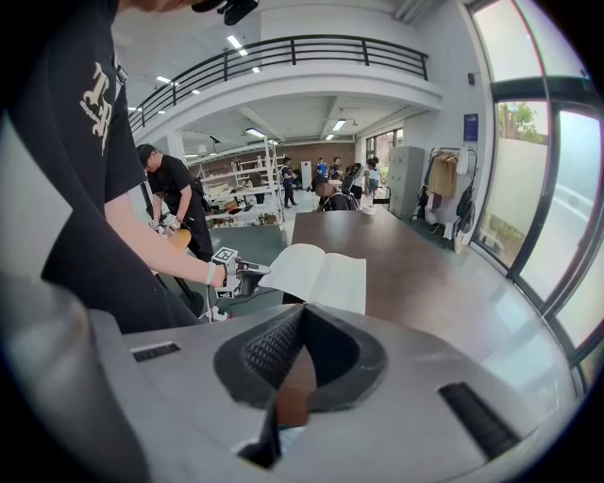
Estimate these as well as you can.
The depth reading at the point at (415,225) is eight feet.
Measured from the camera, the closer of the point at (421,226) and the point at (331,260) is the point at (331,260).
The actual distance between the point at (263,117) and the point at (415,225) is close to fifteen feet.
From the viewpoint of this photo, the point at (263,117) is eleven feet away.
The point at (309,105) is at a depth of nine feet.
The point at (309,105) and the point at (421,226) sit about twelve feet from each other.
